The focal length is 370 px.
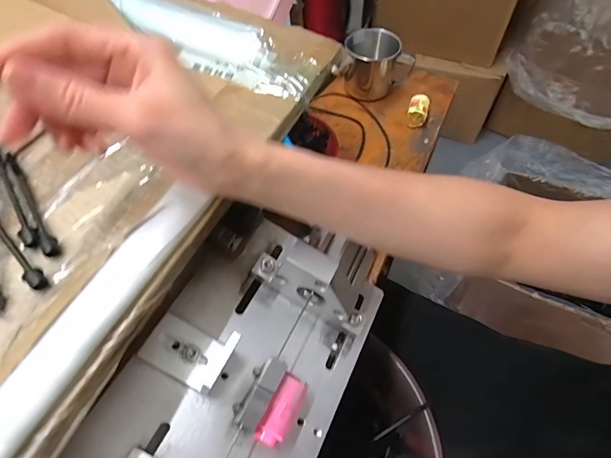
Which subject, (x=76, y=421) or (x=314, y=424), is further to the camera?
(x=314, y=424)

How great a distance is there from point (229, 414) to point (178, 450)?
4.0cm

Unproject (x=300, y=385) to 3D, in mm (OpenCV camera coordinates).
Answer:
(-4, 118, 282)

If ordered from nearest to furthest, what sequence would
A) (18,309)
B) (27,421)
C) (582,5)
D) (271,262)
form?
(27,421) → (18,309) → (271,262) → (582,5)

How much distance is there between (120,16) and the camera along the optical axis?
35.3 cm

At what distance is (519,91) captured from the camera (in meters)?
1.343

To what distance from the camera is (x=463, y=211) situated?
0.264m

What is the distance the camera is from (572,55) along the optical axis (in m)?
1.191

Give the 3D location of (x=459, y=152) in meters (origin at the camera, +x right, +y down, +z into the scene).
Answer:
(0.595, -0.294, 1.443)

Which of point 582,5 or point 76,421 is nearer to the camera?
point 76,421

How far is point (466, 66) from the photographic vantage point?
1298 mm

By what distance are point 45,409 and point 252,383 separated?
14.3 cm

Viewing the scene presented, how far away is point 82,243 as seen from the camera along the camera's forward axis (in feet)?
0.801

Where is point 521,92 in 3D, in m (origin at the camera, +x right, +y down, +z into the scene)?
(0.779, -0.492, 1.348)

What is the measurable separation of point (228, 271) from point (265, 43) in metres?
0.208

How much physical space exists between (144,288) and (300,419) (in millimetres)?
162

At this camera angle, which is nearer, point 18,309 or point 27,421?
point 27,421

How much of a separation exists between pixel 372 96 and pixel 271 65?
255 mm

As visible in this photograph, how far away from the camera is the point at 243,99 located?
1.051 ft

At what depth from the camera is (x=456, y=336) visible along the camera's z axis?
0.489 metres

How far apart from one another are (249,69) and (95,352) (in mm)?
252

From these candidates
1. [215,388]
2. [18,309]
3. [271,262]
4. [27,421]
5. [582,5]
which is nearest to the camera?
[27,421]

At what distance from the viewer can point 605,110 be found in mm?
1179
